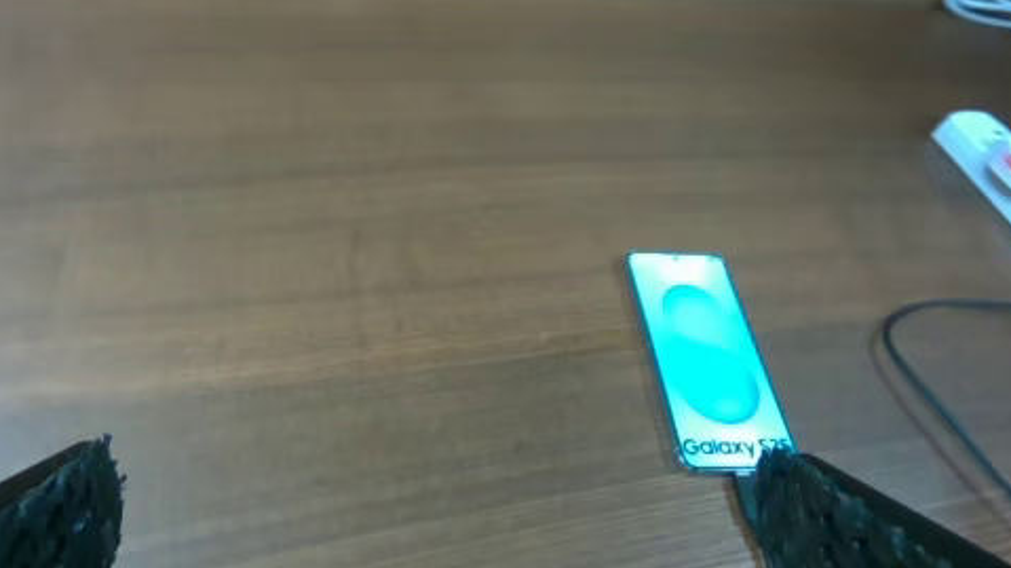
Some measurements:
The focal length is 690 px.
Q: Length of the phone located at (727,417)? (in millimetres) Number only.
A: 143
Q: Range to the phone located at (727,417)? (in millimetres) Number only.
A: 383
